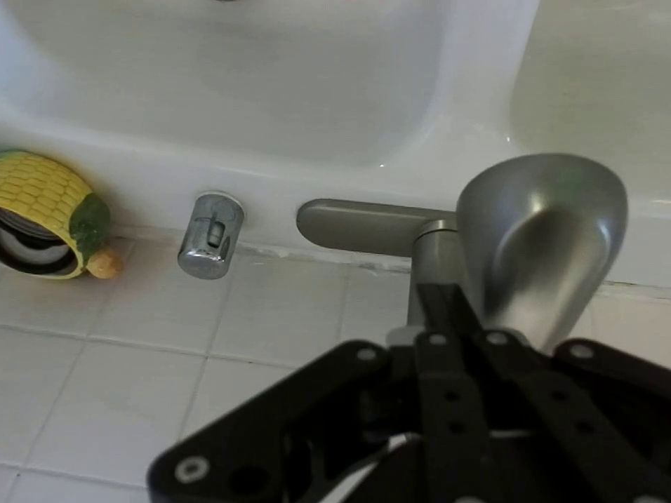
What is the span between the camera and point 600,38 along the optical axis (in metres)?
0.466

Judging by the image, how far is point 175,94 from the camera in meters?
0.446

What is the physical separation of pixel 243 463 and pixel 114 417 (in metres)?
0.395

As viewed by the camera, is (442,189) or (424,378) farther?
(442,189)

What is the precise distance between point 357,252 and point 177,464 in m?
0.410

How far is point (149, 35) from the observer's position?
1.585 feet

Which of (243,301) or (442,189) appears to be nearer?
(442,189)

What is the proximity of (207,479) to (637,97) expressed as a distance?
1.594 ft

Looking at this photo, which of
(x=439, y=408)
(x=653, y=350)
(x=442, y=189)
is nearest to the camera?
(x=439, y=408)

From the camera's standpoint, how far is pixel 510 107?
1.157ft

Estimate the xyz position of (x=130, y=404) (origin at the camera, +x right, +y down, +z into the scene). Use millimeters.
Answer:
(-172, 129, 437)

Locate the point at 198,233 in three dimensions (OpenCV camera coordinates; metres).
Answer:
(-0.113, -0.015, 0.432)

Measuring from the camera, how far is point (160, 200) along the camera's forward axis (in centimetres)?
47.2

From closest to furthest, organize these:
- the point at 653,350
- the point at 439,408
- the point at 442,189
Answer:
1. the point at 439,408
2. the point at 442,189
3. the point at 653,350

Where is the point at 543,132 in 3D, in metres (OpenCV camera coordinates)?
(0.164, -0.093, 0.402)

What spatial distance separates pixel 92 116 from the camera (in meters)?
0.426

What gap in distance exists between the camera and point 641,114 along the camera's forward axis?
1.407 ft

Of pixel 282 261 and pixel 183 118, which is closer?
pixel 183 118

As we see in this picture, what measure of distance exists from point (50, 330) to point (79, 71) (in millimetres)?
232

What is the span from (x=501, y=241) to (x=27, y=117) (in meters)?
0.399

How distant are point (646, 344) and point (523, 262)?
0.378 metres

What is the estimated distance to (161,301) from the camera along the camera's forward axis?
19.40 inches

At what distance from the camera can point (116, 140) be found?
16.50 inches
